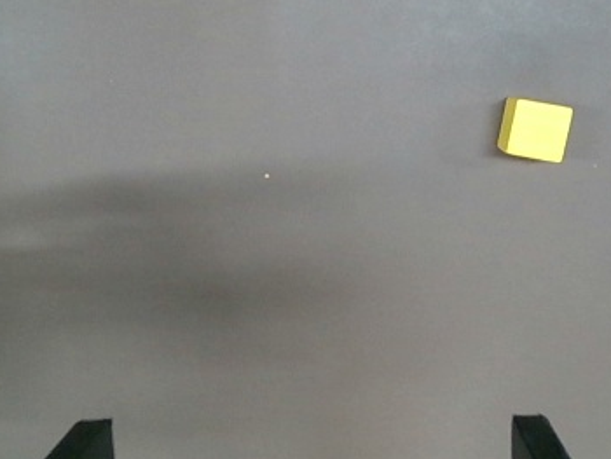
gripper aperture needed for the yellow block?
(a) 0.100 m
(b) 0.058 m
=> (b)
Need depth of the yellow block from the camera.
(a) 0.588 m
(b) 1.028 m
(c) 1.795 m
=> (a)
